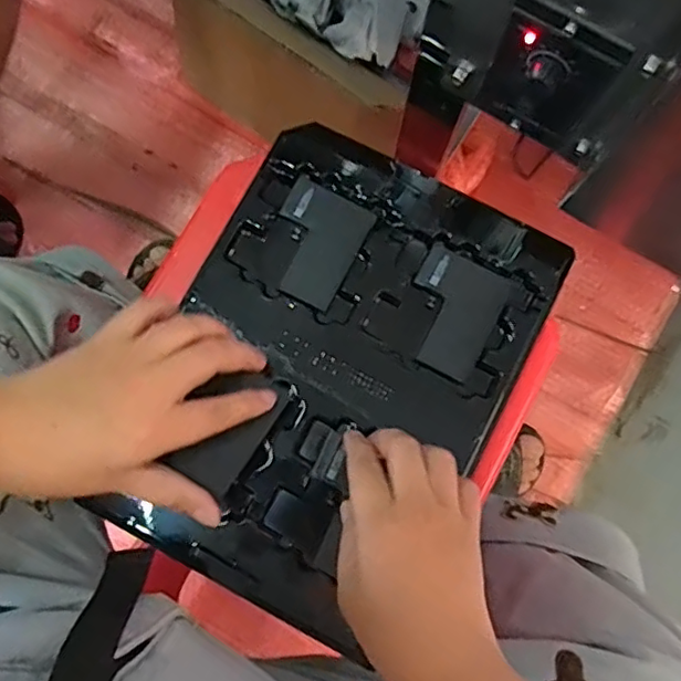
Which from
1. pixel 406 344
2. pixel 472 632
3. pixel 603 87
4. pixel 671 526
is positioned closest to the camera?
pixel 472 632

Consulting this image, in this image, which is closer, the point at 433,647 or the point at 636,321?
the point at 433,647

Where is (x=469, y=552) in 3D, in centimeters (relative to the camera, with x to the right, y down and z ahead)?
(6.5, 10.7, 32.7)

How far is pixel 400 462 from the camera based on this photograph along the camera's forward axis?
35.1cm

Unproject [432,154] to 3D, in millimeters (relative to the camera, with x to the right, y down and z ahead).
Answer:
(71, -143, 488)

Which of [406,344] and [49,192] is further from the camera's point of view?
[49,192]

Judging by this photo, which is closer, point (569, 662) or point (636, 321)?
point (569, 662)

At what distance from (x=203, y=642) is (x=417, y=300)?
0.239m

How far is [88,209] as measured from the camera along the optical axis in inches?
41.03

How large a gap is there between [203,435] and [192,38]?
0.733m

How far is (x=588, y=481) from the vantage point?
96.9 cm

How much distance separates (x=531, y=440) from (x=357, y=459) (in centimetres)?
46.0

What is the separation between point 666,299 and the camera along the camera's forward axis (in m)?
0.992

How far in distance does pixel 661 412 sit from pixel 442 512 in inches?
31.29

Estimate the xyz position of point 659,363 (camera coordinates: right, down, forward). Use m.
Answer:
(0.506, 0.035, 1.027)

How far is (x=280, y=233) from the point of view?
1.419 feet

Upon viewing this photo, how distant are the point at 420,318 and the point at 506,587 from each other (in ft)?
0.829

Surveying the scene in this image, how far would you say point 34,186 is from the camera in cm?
104.7

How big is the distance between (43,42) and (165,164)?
0.286 m

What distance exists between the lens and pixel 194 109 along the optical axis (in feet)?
3.424

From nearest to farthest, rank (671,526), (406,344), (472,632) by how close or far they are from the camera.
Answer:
1. (472,632)
2. (406,344)
3. (671,526)

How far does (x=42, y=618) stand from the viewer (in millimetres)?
340

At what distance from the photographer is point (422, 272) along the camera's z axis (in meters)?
0.428
